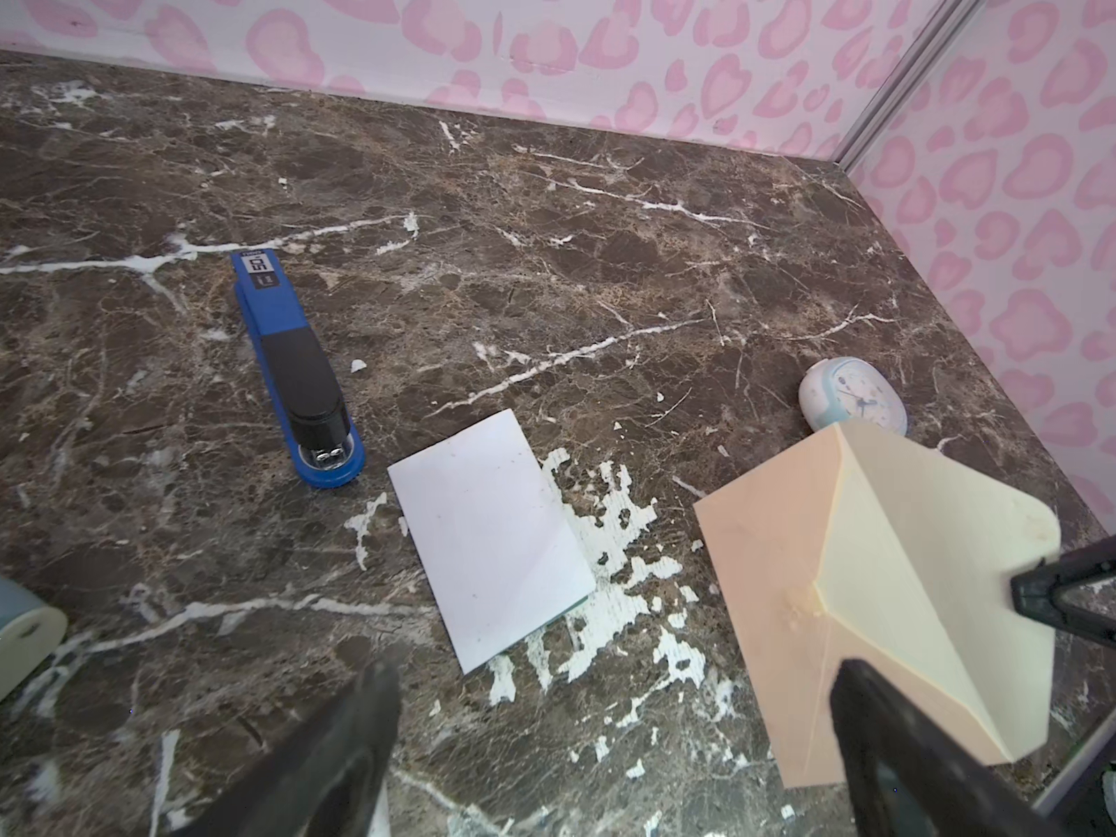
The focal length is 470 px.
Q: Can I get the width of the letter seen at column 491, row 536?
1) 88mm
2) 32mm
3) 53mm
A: 1
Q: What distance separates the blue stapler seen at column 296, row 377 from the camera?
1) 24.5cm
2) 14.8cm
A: 1
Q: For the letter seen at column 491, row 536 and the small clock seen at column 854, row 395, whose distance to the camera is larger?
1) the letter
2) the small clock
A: 2
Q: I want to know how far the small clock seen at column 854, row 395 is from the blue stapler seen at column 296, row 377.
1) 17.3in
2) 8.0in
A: 1
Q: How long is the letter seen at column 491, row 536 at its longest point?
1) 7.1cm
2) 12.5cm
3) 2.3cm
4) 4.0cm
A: 2
